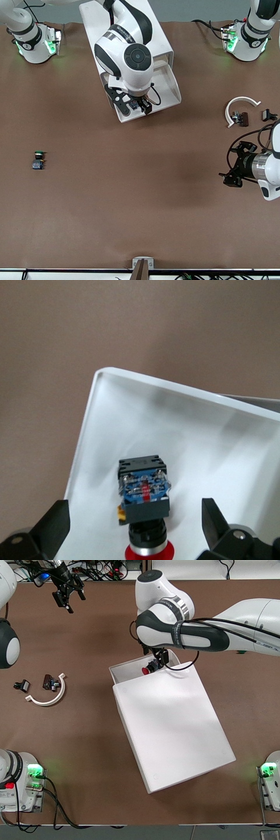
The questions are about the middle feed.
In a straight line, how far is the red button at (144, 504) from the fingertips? Distance is 0.015 meters.
